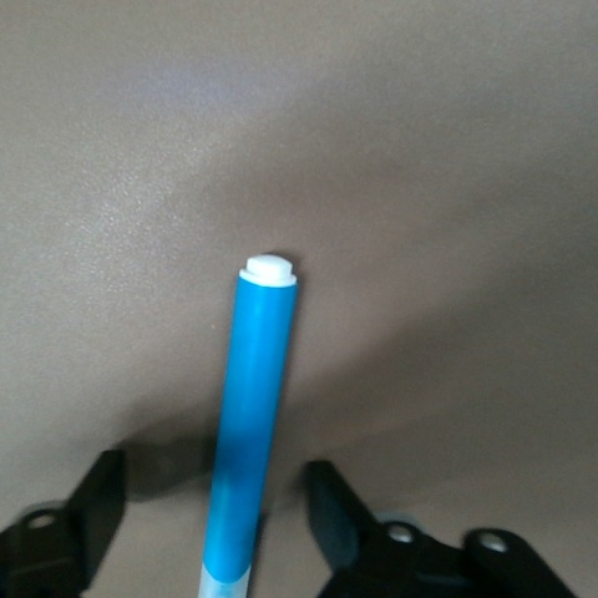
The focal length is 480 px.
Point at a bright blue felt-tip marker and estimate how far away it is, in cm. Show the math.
Pixel: (254, 417)
Edge pixels: (219, 424), (272, 431)
Size in the image = sqrt((272 - 219)**2 + (431 - 424)**2) = 53 px
Actual size ~ 1.5 cm
Depth = focal length * actual size / size in the image = 480 * 1.5 / 53 = 13.6 cm
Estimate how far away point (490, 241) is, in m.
0.125
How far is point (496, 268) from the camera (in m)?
0.126
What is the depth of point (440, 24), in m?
0.116
